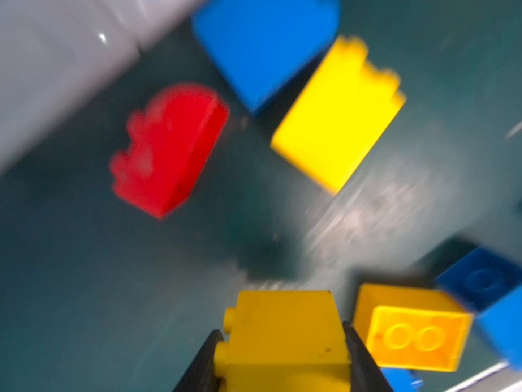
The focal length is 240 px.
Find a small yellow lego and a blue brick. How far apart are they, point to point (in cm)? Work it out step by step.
Small yellow lego: at (284, 352), depth ≈ 7.8 cm
Blue brick: at (267, 25), depth ≈ 8.5 cm
Gap in the image plane ≈ 10.2 cm
Depth gap = 8.5 − 7.8 = 0.7 cm
Total distance = √(gap in the image plane² + depth gap²) = √(10.2² + 0.7²) = 10.2 cm
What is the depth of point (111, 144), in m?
0.12
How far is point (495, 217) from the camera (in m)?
0.14
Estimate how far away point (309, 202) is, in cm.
12.9
